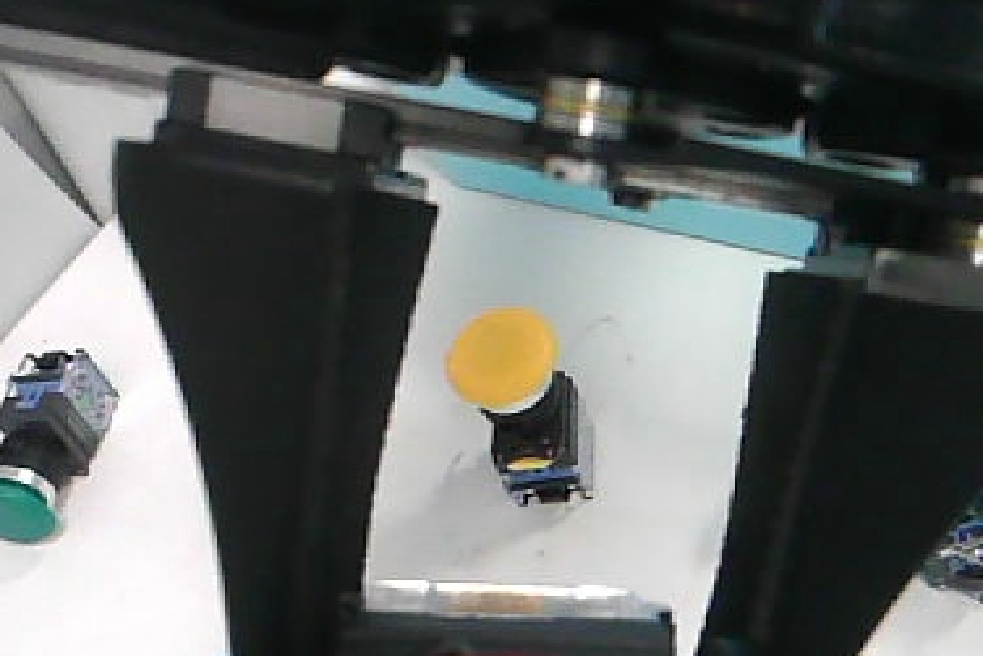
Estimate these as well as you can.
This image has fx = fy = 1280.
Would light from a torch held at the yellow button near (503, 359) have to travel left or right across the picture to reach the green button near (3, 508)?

Left

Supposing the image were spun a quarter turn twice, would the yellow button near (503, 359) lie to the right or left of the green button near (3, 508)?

Left

